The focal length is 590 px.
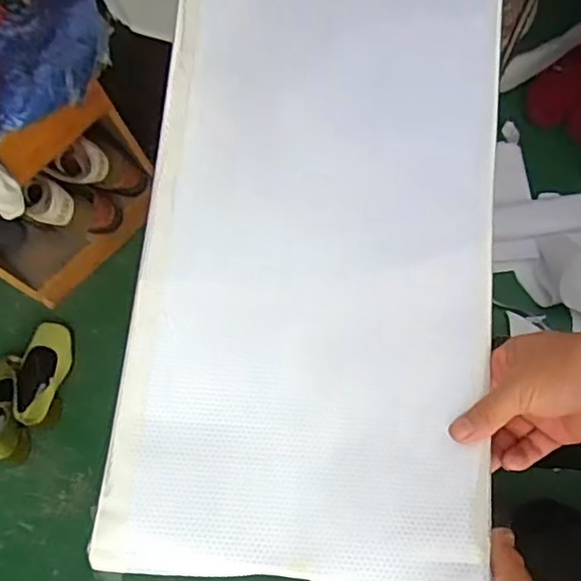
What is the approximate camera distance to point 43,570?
1331mm

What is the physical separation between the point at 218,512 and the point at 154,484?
0.163ft

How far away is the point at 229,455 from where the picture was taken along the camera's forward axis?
0.43 meters

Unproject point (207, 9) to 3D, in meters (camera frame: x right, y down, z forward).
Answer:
(-0.063, -0.230, 0.580)

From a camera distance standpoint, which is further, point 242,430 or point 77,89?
point 77,89

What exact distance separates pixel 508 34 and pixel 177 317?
1435mm

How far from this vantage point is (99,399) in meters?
1.47

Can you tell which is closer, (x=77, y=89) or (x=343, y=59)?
(x=343, y=59)

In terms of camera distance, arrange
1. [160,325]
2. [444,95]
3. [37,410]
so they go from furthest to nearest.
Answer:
1. [37,410]
2. [444,95]
3. [160,325]

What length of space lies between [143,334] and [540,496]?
0.48 metres

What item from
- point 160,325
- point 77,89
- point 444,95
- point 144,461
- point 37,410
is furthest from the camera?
point 37,410

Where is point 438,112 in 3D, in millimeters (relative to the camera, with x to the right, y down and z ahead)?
(137, -153, 557)

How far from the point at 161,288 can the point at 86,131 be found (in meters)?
0.99

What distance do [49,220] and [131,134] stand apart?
0.836 ft

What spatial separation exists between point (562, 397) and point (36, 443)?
1336 millimetres

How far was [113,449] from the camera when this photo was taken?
44.0 cm

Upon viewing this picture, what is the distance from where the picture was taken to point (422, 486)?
1.317 ft

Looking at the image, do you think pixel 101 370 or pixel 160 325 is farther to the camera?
pixel 101 370

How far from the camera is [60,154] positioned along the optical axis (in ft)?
4.39

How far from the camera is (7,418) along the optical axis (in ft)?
4.57

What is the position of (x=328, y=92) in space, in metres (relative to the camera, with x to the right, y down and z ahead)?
(0.040, -0.170, 0.581)

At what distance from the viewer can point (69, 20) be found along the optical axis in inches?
40.90

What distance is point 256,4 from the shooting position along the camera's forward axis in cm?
59.8
